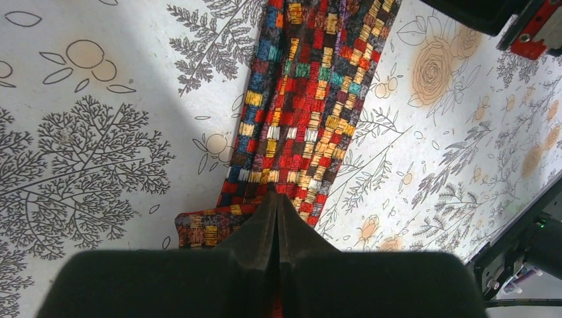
Determine if the end effector, advanced 0.05 m along its pointing direction, would still be short of the red-orange patchwork fabric necktie at pixel 311,99. True or false?
Answer:
False
